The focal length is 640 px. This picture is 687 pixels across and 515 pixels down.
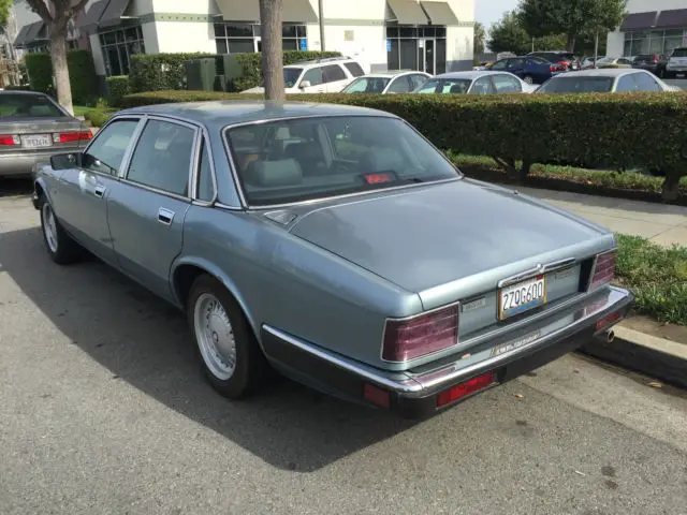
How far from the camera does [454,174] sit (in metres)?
4.22

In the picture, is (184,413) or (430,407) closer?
(430,407)

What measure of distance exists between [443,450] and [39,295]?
155 inches

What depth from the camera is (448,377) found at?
8.78ft

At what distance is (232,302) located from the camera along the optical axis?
335 centimetres

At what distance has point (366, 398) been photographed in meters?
2.70

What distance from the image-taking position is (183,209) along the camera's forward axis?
3.74 metres

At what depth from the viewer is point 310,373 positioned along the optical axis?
114 inches

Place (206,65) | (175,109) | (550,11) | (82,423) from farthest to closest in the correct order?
(550,11), (206,65), (175,109), (82,423)

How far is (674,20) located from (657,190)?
155 ft

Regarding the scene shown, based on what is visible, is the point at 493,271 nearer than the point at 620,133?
Yes

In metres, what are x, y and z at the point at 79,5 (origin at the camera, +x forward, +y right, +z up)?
(17.31, -7.09, 6.78)

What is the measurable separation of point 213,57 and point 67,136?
15006 mm

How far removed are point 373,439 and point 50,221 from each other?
4521 mm

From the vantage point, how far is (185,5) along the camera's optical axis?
980 inches

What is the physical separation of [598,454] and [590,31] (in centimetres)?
4285

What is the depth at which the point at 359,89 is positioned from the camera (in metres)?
15.2

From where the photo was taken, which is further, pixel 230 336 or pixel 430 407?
pixel 230 336

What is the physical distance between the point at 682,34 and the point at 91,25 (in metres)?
41.3

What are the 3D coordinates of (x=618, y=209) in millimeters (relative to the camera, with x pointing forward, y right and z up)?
(7176, 3072, 533)

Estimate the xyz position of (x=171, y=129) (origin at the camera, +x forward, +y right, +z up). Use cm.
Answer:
(418, -112, 83)

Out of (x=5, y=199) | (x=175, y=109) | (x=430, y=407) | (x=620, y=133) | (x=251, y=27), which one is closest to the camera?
(x=430, y=407)

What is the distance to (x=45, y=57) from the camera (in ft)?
99.2
